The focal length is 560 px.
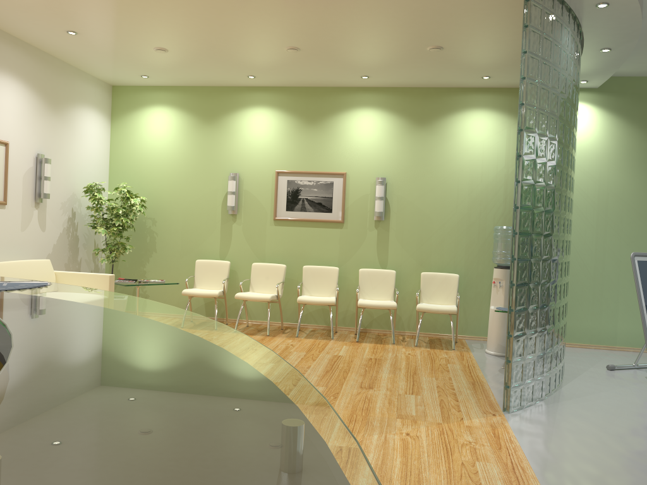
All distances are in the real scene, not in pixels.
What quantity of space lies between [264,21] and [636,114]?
488cm

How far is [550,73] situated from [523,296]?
1823mm

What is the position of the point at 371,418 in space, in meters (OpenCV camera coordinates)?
(0.35, 1.28, 4.09)

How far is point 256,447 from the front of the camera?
0.52 meters

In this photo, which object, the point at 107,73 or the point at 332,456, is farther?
the point at 107,73

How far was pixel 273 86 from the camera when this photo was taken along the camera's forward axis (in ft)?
25.7

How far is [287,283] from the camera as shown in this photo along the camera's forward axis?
7.85 metres

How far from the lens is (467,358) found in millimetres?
6294

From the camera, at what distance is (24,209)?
6487mm

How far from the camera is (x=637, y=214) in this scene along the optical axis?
23.4 ft

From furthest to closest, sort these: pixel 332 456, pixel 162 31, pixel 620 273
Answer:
pixel 620 273, pixel 162 31, pixel 332 456

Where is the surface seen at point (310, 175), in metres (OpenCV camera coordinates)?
(-0.18, -0.93, 7.77)

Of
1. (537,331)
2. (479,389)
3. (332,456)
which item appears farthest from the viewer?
(479,389)

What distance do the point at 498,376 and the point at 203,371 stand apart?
5217 millimetres

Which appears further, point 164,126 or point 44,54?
point 164,126

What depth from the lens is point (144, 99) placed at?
814cm

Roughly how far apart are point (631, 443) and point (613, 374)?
221cm

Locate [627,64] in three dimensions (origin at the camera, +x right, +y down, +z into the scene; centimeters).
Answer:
(362, -212, 667)

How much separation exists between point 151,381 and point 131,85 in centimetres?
825

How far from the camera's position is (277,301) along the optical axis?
24.3ft

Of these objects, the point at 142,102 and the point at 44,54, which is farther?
the point at 142,102

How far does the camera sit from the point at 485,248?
7.42 m

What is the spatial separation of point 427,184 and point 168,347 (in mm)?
6874
